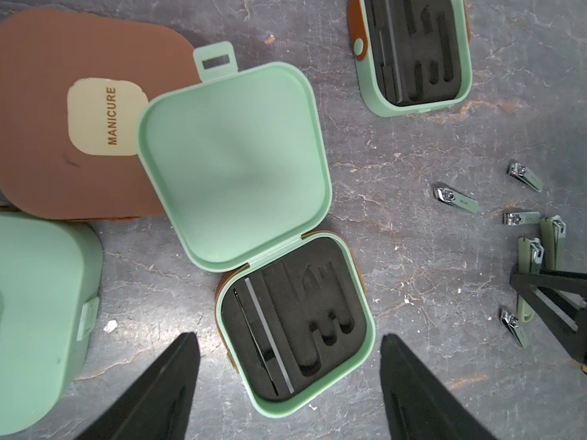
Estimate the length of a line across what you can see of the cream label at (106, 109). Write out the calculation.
Real size ≈ 4.0 cm
Opposite edges: (103, 155), (109, 79)
Size in pixels = √((109 − 103)² + (155 − 79)²) = 76 px
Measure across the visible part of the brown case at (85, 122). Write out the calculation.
Real size ≈ 10.6 cm
Opposite edges: (72, 219), (101, 17)
Size in pixels = √((101 − 72)² + (219 − 17)²) = 204 px
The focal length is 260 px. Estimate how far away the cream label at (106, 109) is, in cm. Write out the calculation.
Distance = focal length × real size ÷ size in pixels = 260 × 4.0 ÷ 76 = 13.7 cm
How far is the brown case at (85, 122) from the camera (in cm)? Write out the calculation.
Distance = focal length × real size ÷ size in pixels = 260 × 10.6 ÷ 204 = 13.5 cm
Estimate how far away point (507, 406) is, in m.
0.276
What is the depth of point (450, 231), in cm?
25.0
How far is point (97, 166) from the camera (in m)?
0.142
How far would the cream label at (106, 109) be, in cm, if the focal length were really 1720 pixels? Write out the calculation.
Distance = focal length × real size ÷ size in pixels = 1720 × 4.0 ÷ 76 = 90.5 cm
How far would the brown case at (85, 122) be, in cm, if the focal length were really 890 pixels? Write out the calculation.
Distance = focal length × real size ÷ size in pixels = 890 × 10.6 ÷ 204 = 46.2 cm
